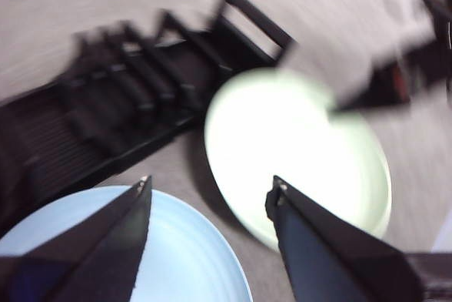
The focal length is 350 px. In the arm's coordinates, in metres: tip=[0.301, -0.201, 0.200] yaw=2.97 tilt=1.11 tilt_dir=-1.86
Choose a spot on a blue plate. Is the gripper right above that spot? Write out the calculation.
Blue plate: at (176, 256)
Where the gripper would land: below the image
Error right in the image: about 0.013 m
Error up in the image: about 0.044 m
Image right, in the arm's axes = (cos(yaw), sin(yaw)) = (cos(2.97), sin(2.97)) = (-0.985, 0.171)
Image up, in the arm's axes = (-sin(yaw), cos(yaw)) = (-0.171, -0.985)
Move = error right * image right + error up * image up = 0.013 * (-0.985, 0.171) + 0.044 * (-0.171, -0.985) = (-0.020, -0.041) m
New position = tip + move = (0.301, -0.201) + (-0.020, -0.041) = (0.281, -0.242) m
Distance to move = sqrt((-0.020)^2 + (-0.041)^2) = 0.046 m
Lined up (within 0.02 m)? 0.046 >= 0.02, so no
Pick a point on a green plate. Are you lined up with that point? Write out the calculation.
Green plate: at (298, 156)
Where the gripper would land: below the image
Error right in the image: about 0.148 m
Error up in the image: about 0.172 m
Image right, in the arm's axes = (cos(yaw), sin(yaw)) = (cos(2.97), sin(2.97)) = (-0.985, 0.171)
Image up, in the arm's axes = (-sin(yaw), cos(yaw)) = (-0.171, -0.985)
Move = error right * image right + error up * image up = 0.148 * (-0.985, 0.171) + 0.172 * (-0.171, -0.985) = (-0.175, -0.144) m
New position = tip + move = (0.301, -0.201) + (-0.175, -0.144) = (0.126, -0.345) m
Distance to move = sqrt((-0.175)^2 + (-0.144)^2) = 0.227 m
Lined up (within 0.02 m)? 0.227 >= 0.02, so no
